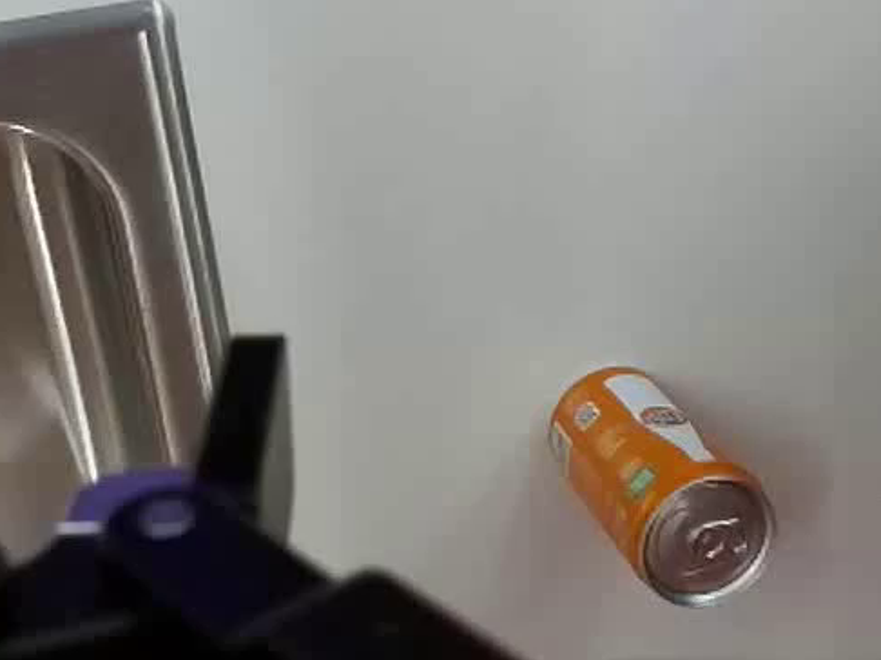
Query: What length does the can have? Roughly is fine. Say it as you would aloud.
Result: eleven centimetres
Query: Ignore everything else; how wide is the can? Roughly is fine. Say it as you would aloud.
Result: five centimetres
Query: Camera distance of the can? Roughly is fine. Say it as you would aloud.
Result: forty-eight centimetres
